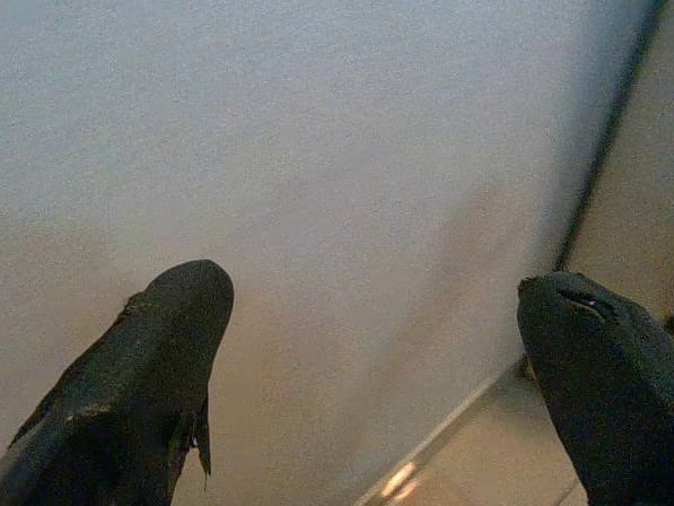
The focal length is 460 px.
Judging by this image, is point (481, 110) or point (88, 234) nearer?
point (88, 234)

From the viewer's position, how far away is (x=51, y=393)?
2.44 inches

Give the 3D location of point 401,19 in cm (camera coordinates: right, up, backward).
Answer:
(3.2, 11.7, -23.2)

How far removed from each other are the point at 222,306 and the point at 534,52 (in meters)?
0.319

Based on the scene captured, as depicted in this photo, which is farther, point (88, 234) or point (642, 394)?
point (88, 234)

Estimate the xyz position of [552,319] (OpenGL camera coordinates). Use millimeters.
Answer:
(41, -13, -87)

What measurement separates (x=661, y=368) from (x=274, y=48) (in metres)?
0.184

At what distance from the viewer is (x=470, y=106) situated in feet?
1.023

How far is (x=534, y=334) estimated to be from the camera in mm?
95

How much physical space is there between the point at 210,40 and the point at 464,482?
2.817 feet

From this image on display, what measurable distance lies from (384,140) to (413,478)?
0.729 meters

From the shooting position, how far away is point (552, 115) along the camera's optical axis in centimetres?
39.0

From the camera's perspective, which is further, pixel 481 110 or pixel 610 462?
pixel 481 110

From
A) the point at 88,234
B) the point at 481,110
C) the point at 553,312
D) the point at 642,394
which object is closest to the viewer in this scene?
the point at 642,394

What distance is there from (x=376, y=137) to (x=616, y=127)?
14.10 inches

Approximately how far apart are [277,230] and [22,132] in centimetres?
12.6

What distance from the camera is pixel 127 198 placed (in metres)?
0.192

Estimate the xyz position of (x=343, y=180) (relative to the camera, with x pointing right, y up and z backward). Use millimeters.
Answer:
(4, 42, -269)

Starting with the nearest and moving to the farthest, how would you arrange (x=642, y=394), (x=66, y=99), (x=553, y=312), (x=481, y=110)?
(x=642, y=394), (x=553, y=312), (x=66, y=99), (x=481, y=110)

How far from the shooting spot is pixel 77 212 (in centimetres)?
18.2

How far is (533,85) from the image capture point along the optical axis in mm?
348

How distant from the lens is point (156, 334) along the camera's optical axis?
0.229ft

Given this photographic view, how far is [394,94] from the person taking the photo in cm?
25.8
